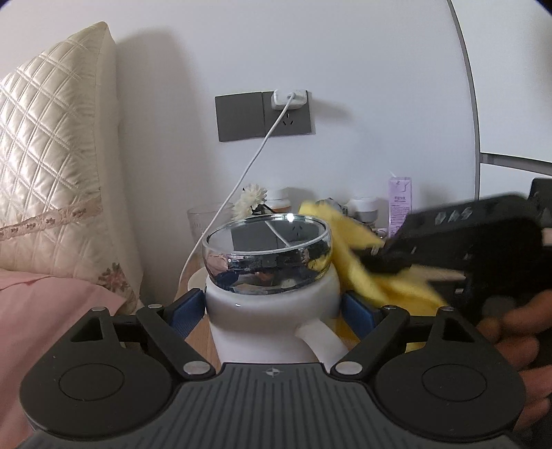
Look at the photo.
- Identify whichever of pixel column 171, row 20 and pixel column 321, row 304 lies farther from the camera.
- pixel column 171, row 20
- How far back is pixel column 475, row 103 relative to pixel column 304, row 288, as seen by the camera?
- 0.342m
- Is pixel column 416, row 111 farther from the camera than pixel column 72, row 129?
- yep
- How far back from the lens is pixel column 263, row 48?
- 0.394m
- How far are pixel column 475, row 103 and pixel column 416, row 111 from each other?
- 0.222m
